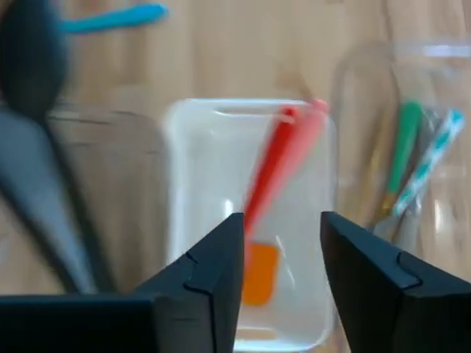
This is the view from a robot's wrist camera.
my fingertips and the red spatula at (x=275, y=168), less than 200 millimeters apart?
yes
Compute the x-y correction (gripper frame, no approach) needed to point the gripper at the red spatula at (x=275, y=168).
right 3 millimeters / down 35 millimeters
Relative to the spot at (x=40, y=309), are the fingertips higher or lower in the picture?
higher
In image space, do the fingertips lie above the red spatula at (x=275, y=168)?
no
